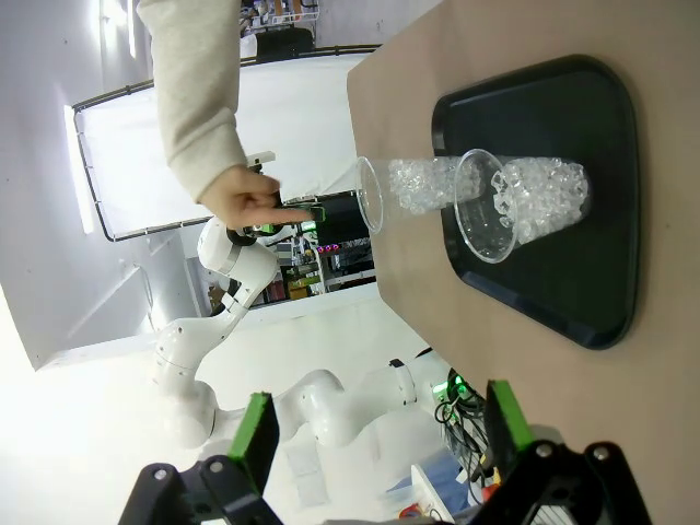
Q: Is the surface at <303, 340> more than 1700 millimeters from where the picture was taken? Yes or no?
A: No
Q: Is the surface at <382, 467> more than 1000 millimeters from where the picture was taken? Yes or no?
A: Yes
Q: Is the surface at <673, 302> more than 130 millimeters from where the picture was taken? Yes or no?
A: Yes
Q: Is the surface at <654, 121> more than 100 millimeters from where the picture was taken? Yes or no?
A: Yes
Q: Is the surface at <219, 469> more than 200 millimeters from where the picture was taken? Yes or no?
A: No
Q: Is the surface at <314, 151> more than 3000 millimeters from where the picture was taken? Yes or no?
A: No
